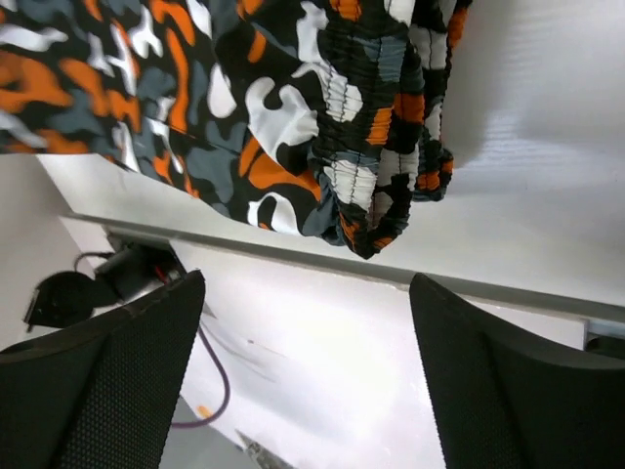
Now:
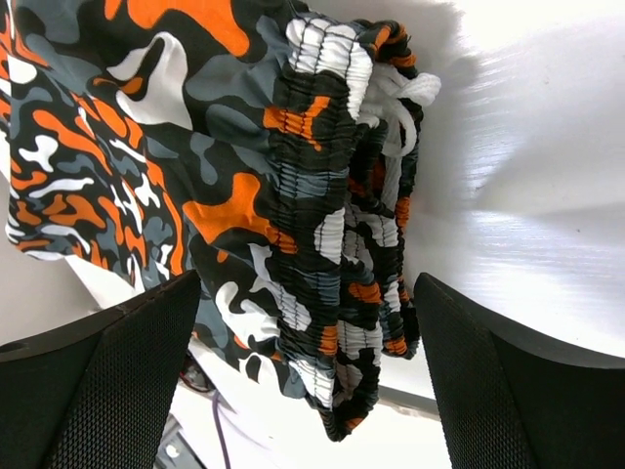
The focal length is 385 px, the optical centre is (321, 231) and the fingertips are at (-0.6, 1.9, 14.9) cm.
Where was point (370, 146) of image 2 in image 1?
out of view
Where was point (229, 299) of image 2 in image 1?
[264, 93]
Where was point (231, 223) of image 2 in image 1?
out of view
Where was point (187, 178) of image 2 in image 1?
out of view
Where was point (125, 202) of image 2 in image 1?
[112, 59]
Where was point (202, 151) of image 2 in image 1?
out of view
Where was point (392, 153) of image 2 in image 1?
out of view
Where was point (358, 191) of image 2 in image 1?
out of view
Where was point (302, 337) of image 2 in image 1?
[346, 129]
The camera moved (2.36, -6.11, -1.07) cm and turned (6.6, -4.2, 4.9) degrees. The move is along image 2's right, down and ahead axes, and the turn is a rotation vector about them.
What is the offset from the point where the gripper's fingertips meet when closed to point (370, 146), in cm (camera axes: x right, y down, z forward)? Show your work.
In image 1: out of view, so can't triangulate
Depth by eye ≈ 14.7 cm
Right of the camera = (x - centre x) · depth / focal length = (370 - 321) · 14.7 / 385 = 1.9 cm
Down from the camera = (y - centre y) · depth / focal length = (146 - 231) · 14.7 / 385 = -3.2 cm
Offset = (right, down, depth) - fingertips = (1.9, -3.2, 14.7) - (-0.6, 1.9, 14.9) = (2.5, -5.1, -0.2) cm
Is that point where the fingertips would close? no
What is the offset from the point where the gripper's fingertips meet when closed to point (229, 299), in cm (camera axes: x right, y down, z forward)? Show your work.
In image 1: (264, 93)
Lens distortion: small
With the camera's turn undone = (264, 93) rotated by (-6.6, 4.2, -4.9) degrees = (285, 146)
Shift in y = 146 - 299 = -153 px
Pixels from centre = 146 - 231 = -85 px
Depth = (focal length · move down - pixels from centre · move ahead) / shift = (385 · (-6.11) - (-85) · (-1.07)) / (-153) = (-2352.35 - 90.95) / (-153) = -2443.3 / (-153) = 16.0 cm
Right of the camera = (x - centre x) · depth / focal length = (229 - 321) · 16.0 / 385 = -3.8 cm
Down from the camera = (y - centre y) · depth / focal length = (299 - 231) · 16.0 / 385 = 2.8 cm
Offset = (right, down, depth) - fingertips = (-3.8, 2.8, 16.0) - (-0.6, 1.9, 14.9) = (-3.2, 0.9, 1.1) cm
Is that point where the fingertips would close? maybe
